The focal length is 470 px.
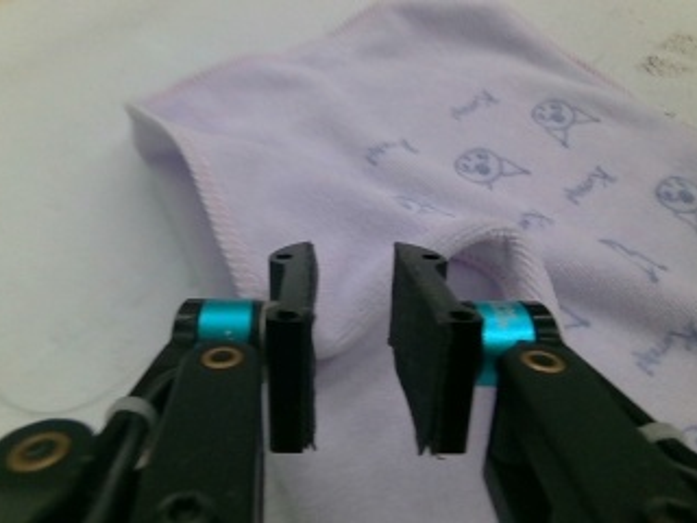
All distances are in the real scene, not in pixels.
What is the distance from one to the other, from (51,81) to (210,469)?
0.223 meters

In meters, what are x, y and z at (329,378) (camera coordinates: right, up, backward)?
(-0.006, -0.033, -0.133)

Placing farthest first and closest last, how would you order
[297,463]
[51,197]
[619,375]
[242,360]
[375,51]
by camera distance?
[375,51] > [51,197] > [619,375] > [297,463] > [242,360]

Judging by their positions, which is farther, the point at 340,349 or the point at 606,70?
the point at 606,70

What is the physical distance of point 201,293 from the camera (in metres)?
0.155

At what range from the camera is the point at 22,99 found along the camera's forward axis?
19.7 centimetres

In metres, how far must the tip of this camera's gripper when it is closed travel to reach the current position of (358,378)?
0.032

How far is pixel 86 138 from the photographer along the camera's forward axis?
188 millimetres

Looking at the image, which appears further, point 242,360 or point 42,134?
point 42,134

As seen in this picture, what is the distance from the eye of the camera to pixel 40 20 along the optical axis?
0.752ft

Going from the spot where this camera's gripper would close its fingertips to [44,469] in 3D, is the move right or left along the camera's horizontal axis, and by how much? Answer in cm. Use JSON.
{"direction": "left", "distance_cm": 3.4}

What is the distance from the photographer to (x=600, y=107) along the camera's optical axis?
0.742ft

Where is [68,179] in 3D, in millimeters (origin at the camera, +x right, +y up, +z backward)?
(-110, 32, -175)

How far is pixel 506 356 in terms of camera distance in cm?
7.6

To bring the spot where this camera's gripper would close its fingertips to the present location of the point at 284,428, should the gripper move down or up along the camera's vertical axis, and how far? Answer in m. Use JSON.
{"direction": "down", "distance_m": 0.021}

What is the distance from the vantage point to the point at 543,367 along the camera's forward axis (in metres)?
0.076

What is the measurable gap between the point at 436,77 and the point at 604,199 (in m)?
0.090

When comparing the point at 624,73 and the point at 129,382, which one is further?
the point at 624,73

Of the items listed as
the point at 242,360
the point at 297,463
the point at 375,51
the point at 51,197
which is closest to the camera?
the point at 242,360

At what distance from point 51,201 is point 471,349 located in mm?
165

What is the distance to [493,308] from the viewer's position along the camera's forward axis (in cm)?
8.7

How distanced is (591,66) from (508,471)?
0.224 metres

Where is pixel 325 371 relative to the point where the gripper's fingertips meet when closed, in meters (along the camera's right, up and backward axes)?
(-0.006, -0.024, -0.020)

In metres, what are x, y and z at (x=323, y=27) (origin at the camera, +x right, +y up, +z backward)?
(-0.013, 0.122, -0.245)

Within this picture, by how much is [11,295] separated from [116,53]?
0.134 meters

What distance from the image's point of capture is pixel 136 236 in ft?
0.538
